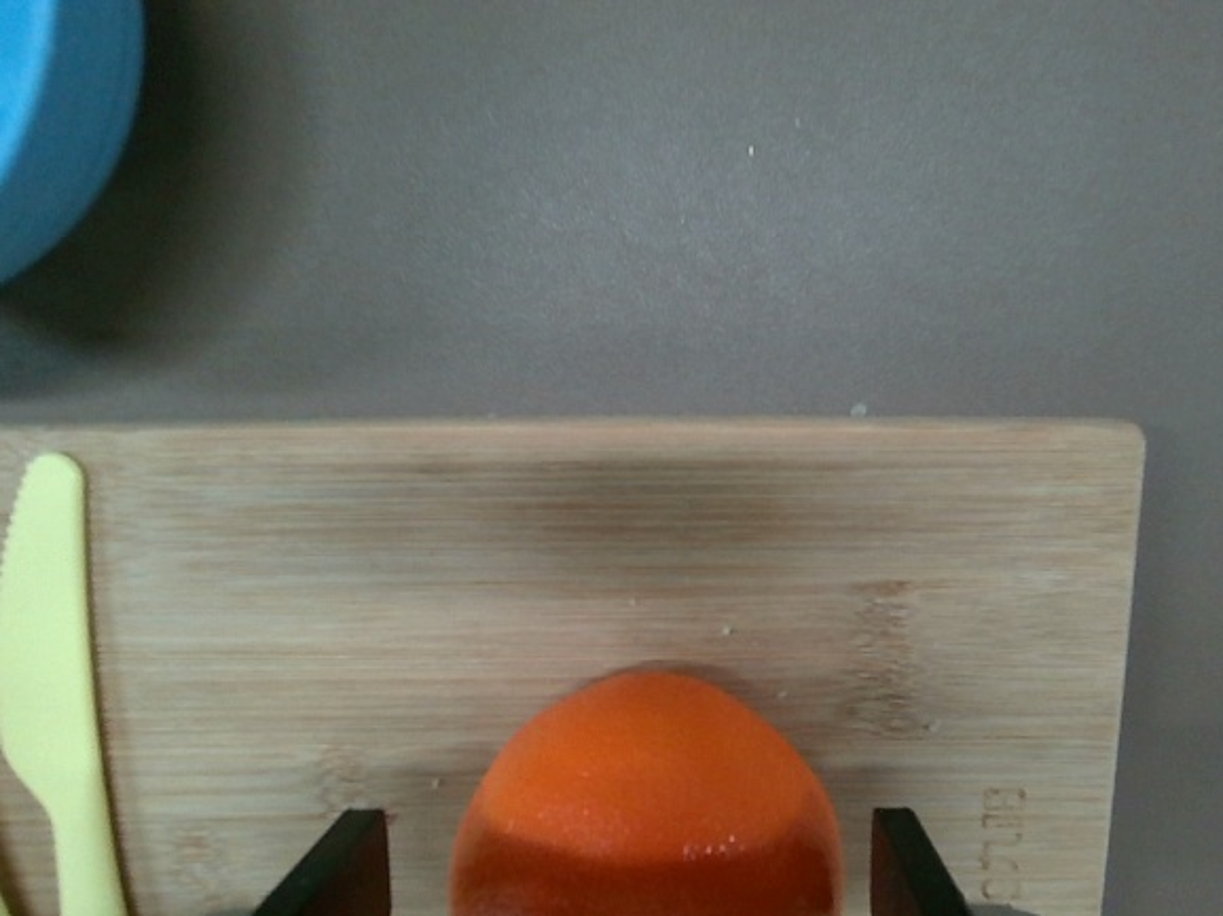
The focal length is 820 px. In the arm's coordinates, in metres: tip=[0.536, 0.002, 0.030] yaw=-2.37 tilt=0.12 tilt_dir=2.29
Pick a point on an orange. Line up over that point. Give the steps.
Orange: pixel (646, 847)
Where the gripper would land: (632, 826)
Offset right in the image ≈ 0.004 m
Offset up in the image ≈ 0.013 m, after correcting for the viewing angle (in raw pixels, the point is below the landing spot)
Image right, in the arm's axes = (cos(yaw), sin(yaw)) = (cos(-2.37), sin(-2.37)) = (-0.717, -0.697)
Image up, in the arm's axes = (-sin(yaw), cos(yaw)) = (0.697, -0.717)
Move = offset right × image right + offset up × image up = 0.004 × (-0.717, -0.697) + 0.013 × (0.697, -0.717) = (0.006, -0.012) m
Target = tip + move = (0.536, 0.002) + (0.006, -0.012) = (0.542, -0.010) m
Distance to move = √(0.006² + (-0.012)²) = 0.013 m
Lined up to begin with (within 0.02 m)? 0.013 < 0.02, so yes
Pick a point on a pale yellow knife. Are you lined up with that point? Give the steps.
Pale yellow knife: pixel (58, 699)
Where the gripper would land: (632, 826)
Offset right in the image ≈ -0.126 m
Offset up in the image ≈ 0.021 m
Image right, in the arm's axes = (cos(yaw), sin(yaw)) = (cos(-2.37), sin(-2.37)) = (-0.717, -0.697)
Image up, in the arm's axes = (-sin(yaw), cos(yaw)) = (0.697, -0.717)
Move = offset right × image right + offset up × image up = -0.126 × (-0.717, -0.697) + 0.021 × (0.697, -0.717) = (0.105, 0.073) m
Target = tip + move = (0.536, 0.002) + (0.105, 0.073) = (0.641, 0.075) m
Distance to move = √(0.105² + 0.073²) = 0.128 m
Lined up (within 0.02 m)? 0.128 ≥ 0.02, so no
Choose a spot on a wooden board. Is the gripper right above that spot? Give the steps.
Wooden board: pixel (637, 572)
Where the gripper would land: (632, 826)
Offset right in the image ≈ 0.001 m
Offset up in the image ≈ 0.047 m
Image right, in the arm's axes = (cos(yaw), sin(yaw)) = (cos(-2.37), sin(-2.37)) = (-0.717, -0.697)
Image up, in the arm's axes = (-sin(yaw), cos(yaw)) = (0.697, -0.717)
Move = offset right × image right + offset up × image up = 0.001 × (-0.717, -0.697) + 0.047 × (0.697, -0.717) = (0.032, -0.034) m
Target = tip + move = (0.536, 0.002) + (0.032, -0.034) = (0.568, -0.032) m
Distance to move = √(0.032² + (-0.034)²) = 0.047 m
Lined up (within 0.02 m)? 0.047 ≥ 0.02, so no
